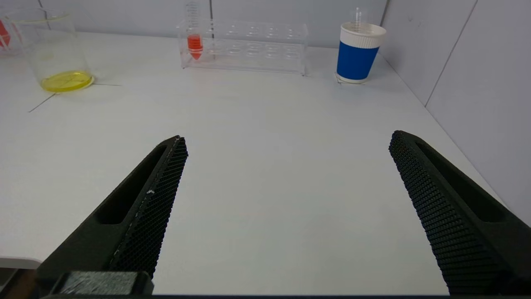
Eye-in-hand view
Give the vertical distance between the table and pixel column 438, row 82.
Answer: Its height is 1.8in.
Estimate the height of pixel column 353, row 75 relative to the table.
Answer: Its height is 0.6in.
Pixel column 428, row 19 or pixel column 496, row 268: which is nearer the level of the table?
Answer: Pixel column 428, row 19 is lower.
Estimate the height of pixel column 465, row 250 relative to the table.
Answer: It's 5.7in up.
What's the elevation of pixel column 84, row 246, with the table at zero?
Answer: Its height is 5.8in.
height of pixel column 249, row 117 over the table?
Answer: It's 0.0in up.
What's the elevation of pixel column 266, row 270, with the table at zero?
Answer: It's 0.0in up.
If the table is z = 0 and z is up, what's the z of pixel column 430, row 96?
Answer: Its height is 0.7in.
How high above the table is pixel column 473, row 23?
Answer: It's 5.2in up.
